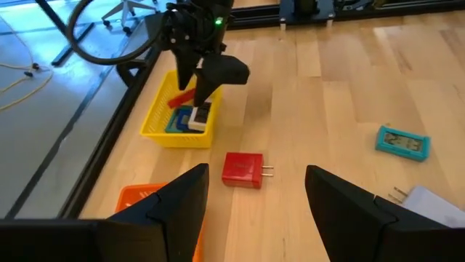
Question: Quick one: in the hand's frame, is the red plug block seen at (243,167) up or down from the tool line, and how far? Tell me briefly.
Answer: The gripper should go 10.6 centimetres down.

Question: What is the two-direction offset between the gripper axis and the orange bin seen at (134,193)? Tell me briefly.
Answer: You'd move 14.6 centimetres left and 12.9 centimetres down.

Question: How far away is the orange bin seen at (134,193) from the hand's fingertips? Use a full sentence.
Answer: The distance separating the orange bin seen at (134,193) from the fingertips is 26.1 centimetres.

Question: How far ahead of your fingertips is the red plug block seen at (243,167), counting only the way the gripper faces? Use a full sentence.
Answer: Depth-wise, along the approach, the red plug block seen at (243,167) lies in front of the fingers by 20.5 centimetres.

